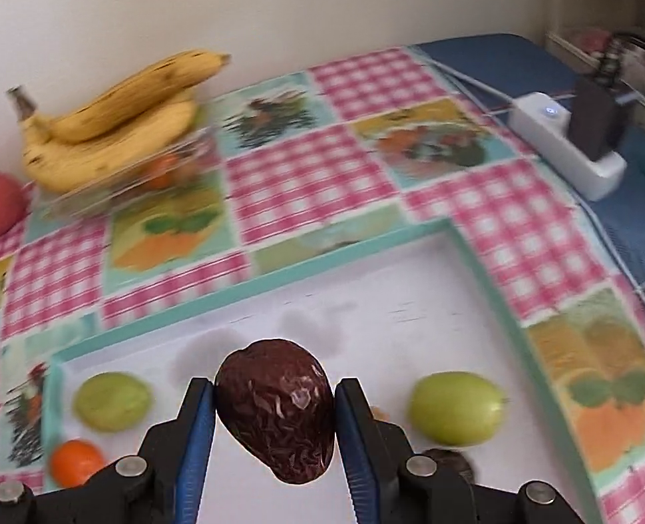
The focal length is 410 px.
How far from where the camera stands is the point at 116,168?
0.30 m

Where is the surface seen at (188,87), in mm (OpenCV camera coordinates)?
(-116, -159, 329)

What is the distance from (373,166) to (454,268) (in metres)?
0.11

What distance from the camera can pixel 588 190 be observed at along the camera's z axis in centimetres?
28.4

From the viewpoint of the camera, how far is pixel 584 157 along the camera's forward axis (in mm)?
277

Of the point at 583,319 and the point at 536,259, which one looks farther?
the point at 536,259

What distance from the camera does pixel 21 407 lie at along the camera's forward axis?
0.791 feet

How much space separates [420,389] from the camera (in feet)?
0.63

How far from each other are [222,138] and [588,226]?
0.34 meters

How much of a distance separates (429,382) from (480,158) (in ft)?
0.66

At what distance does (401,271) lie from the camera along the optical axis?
0.27 m

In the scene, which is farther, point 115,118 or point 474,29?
point 474,29

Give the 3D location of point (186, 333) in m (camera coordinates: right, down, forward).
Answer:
(-0.089, 0.047, 0.255)

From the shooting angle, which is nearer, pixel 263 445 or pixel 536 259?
pixel 263 445

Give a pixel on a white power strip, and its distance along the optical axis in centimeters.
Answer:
(568,152), 28.9 centimeters

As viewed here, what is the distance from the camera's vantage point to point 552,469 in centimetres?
17.8

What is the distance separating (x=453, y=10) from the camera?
0.44 meters

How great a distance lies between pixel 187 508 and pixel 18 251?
1.347ft
